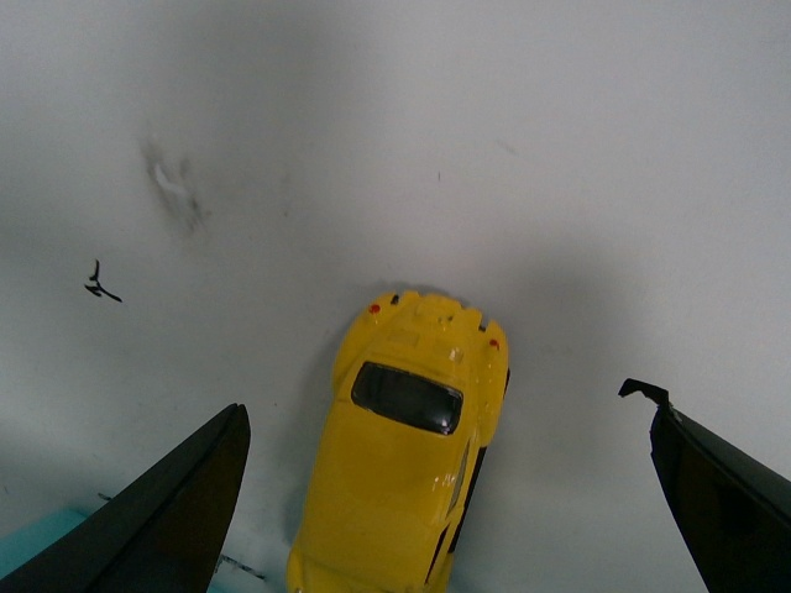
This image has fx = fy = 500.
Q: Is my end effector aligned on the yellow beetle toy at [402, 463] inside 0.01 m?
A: nope
